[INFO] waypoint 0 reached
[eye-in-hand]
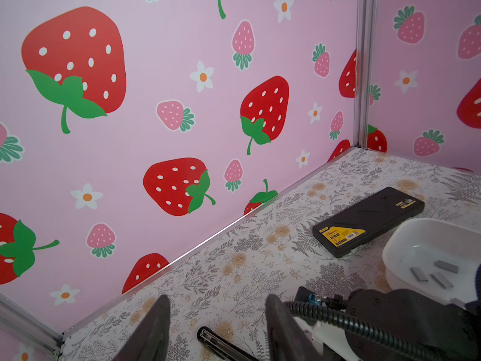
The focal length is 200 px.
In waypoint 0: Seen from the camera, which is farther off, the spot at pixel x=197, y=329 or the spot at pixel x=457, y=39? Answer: the spot at pixel x=457, y=39
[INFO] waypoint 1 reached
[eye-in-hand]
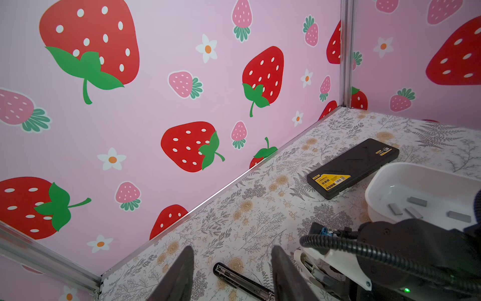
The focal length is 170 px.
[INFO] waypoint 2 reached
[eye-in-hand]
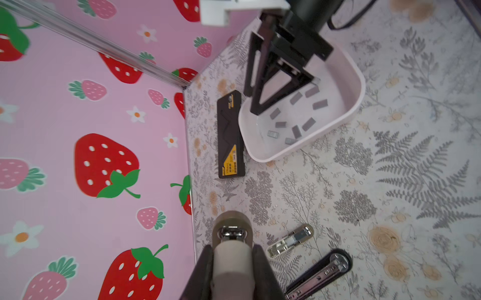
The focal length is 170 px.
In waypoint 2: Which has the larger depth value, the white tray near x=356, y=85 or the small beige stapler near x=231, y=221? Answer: the white tray
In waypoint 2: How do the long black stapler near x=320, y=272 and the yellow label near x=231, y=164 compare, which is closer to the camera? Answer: the long black stapler
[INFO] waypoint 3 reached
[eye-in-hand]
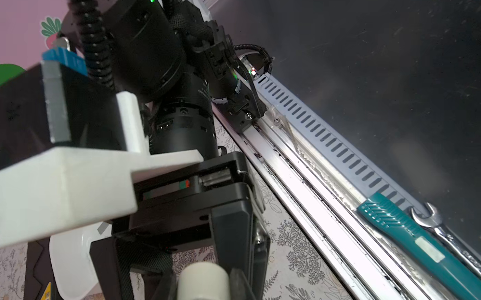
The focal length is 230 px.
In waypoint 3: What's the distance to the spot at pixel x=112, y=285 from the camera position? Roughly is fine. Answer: around 12 centimeters
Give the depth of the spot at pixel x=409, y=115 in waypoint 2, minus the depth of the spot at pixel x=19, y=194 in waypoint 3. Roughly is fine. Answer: 22 centimeters
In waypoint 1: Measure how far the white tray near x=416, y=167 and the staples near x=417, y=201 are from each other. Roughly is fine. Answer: around 7 centimeters
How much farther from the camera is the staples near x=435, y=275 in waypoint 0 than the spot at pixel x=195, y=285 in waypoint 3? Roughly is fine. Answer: 33 centimeters
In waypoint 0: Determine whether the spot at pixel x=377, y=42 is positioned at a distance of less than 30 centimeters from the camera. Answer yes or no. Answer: no
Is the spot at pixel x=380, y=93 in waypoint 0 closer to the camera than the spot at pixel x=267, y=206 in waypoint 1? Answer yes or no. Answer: no
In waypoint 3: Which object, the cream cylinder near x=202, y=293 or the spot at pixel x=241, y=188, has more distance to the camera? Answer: the spot at pixel x=241, y=188
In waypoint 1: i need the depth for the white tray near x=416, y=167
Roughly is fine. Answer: around 38 centimeters
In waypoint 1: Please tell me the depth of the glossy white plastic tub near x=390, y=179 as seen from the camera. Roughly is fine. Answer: around 42 centimeters
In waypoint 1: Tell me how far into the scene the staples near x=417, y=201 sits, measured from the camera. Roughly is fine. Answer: around 38 centimeters
